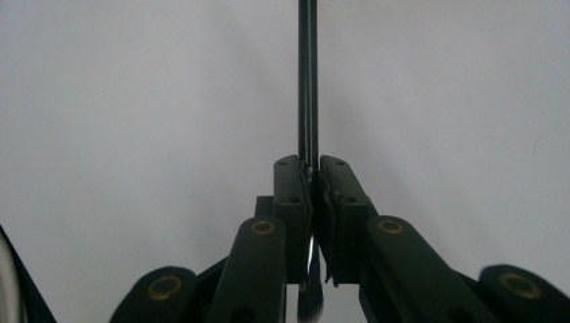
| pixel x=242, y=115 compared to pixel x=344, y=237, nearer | Pixel x=344, y=237. |
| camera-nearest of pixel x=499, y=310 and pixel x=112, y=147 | Pixel x=499, y=310. |
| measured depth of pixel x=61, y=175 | 0.160m. |
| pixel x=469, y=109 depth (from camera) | 0.193m. |
